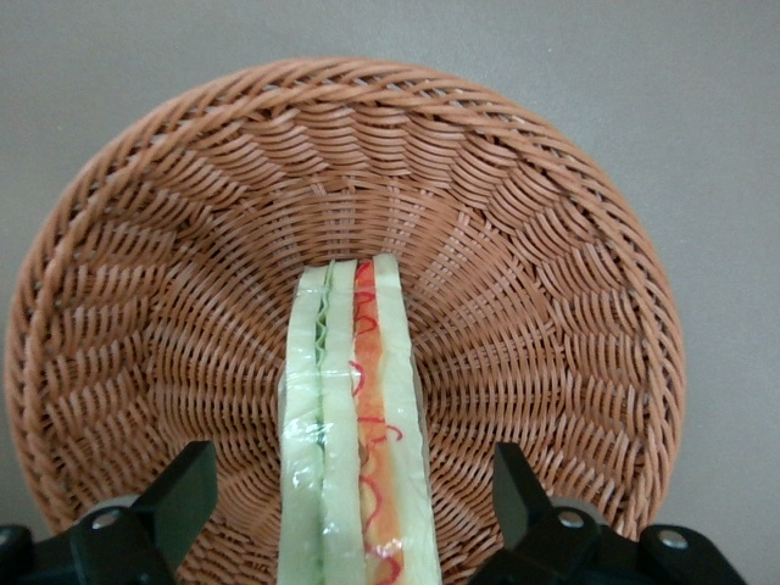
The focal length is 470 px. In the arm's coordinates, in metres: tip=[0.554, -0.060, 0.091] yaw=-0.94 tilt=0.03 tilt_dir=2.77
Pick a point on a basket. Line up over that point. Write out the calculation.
Basket: at (288, 165)
Going straight down, the gripper lands at: (358, 450)
Error right in the image ≈ -0.036 m
Error up in the image ≈ 0.102 m
Image right, in the arm's axes = (cos(yaw), sin(yaw)) = (cos(-0.94), sin(-0.94)) = (0.590, -0.808)
Image up, in the arm's axes = (-sin(yaw), cos(yaw)) = (0.808, 0.590)
Move = error right × image right + error up × image up = -0.036 × (0.590, -0.808) + 0.102 × (0.808, 0.590) = (0.061, 0.089) m
Goal = tip + move = (0.554, -0.060) + (0.061, 0.089) = (0.615, 0.029) m
Length of the move = √(0.061² + 0.089²) = 0.108 m
Already lined up (within 0.02 m)? 0.108 ≥ 0.02, so no
